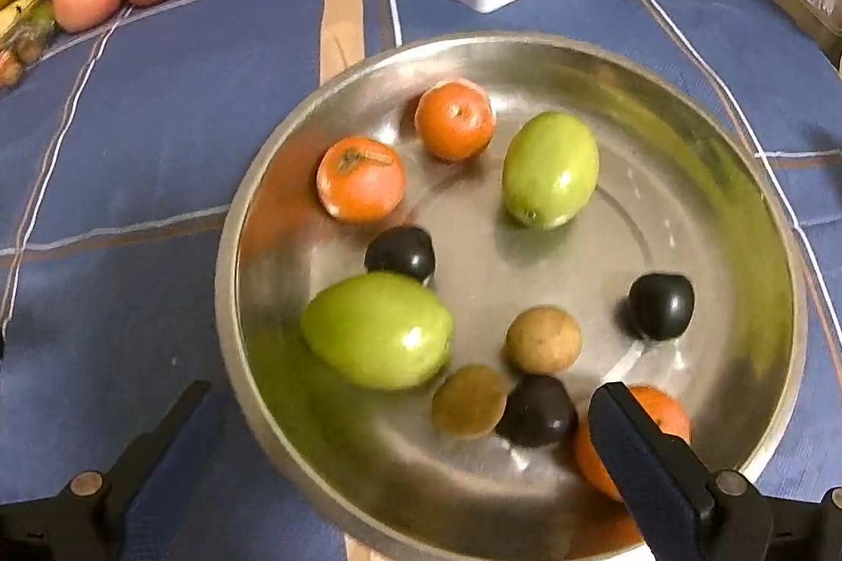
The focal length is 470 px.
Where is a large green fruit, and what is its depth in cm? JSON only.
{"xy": [379, 326], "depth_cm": 14.7}
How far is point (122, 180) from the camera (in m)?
0.224
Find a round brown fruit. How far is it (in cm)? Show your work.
Location: (543, 337)
Endpoints: (543, 306), (543, 374)
Size in the image = 374 - 306 = 68 px
Real size ≈ 2.3 cm
Distance from the camera = focal length * real size / size in the image = 470 * 2.3 / 68 = 15.9 cm
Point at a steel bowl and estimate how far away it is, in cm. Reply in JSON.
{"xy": [488, 510], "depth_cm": 13.7}
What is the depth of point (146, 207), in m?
0.214
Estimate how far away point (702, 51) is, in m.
0.251
